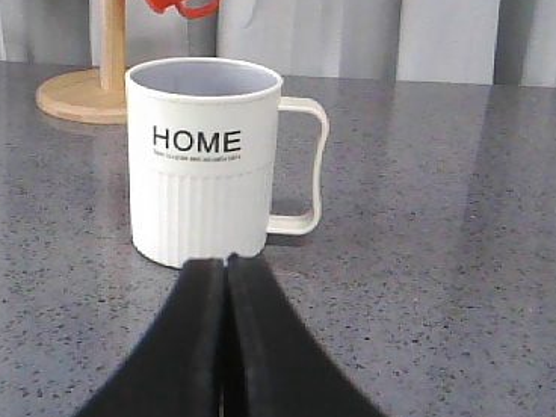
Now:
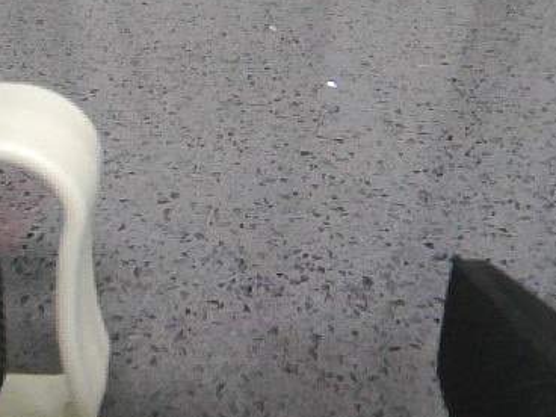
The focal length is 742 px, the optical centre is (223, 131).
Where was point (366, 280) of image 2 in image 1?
[413, 214]
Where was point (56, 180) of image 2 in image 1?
[322, 123]
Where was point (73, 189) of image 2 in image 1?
[326, 126]
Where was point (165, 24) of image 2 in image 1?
[300, 128]
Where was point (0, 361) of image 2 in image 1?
on the gripper
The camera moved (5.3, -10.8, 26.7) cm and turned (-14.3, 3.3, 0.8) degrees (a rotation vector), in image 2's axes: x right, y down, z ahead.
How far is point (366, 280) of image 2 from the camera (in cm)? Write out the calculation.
Match in image 1: (413, 214)
Lens distortion: small
Without the rotation = (413, 214) rotated by (14.3, -3.3, -0.8) degrees = (368, 26)
Shift in y = 26 - 280 = -254 px
Pixels from centre = 26 - 131 = -105 px
Depth = (focal length * move down - pixels from centre * move ahead) / shift = (742 * (-10.8) - (-105) * 26.7) / (-254) = (-8013.6 - (-2803.5)) / (-254) = -5210.1 / (-254) = 20.5 cm
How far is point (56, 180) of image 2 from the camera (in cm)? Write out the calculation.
Match in image 1: (322, 123)
Lens distortion: small
Without the rotation = (322, 123) rotated by (14.3, -3.3, -0.8) degrees = (280, -67)
Shift in y = -67 - 180 = -247 px
Pixels from centre = -67 - 131 = -198 px
Depth = (focal length * move down - pixels from centre * move ahead) / shift = (742 * (-10.8) - (-198) * 26.7) / (-247) = (-8013.6 - (-5286.6)) / (-247) = -2727 / (-247) = 11.0 cm
